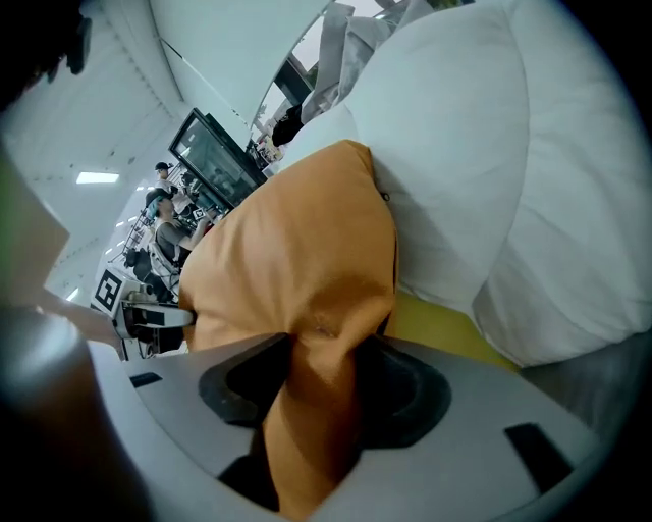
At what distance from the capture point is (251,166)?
92.9 centimetres

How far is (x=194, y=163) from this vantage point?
80.4 centimetres

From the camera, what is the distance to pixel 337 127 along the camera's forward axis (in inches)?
7.80

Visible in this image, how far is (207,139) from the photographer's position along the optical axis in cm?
70.9

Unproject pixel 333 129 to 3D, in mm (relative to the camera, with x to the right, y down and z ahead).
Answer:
(13, -201, 203)

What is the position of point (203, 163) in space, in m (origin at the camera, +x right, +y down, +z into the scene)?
(-0.863, -0.662, 0.821)

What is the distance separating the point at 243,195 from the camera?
104.6 cm

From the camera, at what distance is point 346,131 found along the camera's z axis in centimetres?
18.8

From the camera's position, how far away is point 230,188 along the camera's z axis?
3.243 feet

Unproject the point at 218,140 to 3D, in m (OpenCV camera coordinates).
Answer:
(-0.683, -0.749, 0.726)

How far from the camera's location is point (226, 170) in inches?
35.14

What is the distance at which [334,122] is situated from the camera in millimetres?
201
